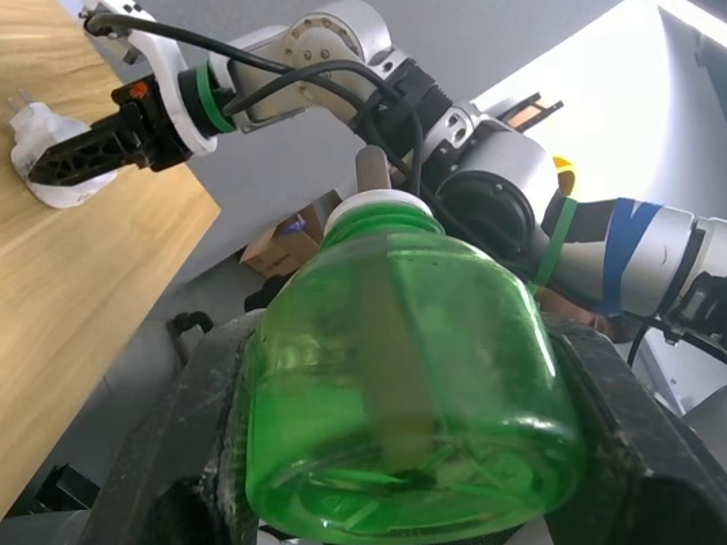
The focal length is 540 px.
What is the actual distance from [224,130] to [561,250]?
0.23 meters

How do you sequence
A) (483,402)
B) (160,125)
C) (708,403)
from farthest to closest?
(160,125), (708,403), (483,402)

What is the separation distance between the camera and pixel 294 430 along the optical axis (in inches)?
2.41

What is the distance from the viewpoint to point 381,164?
0.12 metres

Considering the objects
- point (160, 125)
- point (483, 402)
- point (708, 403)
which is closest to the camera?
point (483, 402)

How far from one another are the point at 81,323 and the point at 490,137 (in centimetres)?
28.6

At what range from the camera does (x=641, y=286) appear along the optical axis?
316 mm

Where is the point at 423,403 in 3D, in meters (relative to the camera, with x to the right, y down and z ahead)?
(0.006, 0.014, 0.058)

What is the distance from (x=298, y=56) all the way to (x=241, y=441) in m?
0.30

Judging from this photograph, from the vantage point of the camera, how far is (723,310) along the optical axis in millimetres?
298

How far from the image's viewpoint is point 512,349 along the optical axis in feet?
0.22

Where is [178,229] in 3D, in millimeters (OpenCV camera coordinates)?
(-181, -42, 517)

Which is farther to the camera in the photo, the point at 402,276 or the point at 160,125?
the point at 160,125

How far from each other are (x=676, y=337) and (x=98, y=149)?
38.4cm

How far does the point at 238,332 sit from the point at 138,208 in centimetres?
44.0

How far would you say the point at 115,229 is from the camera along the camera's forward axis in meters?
0.43

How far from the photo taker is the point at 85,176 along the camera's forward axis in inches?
14.22

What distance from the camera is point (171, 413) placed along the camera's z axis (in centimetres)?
6.3

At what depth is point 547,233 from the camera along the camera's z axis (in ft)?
1.07

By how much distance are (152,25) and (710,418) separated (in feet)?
1.18

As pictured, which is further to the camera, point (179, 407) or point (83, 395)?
point (83, 395)

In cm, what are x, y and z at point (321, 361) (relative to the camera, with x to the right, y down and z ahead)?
(-0.5, 1.1, 6.5)

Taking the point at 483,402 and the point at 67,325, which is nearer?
the point at 483,402
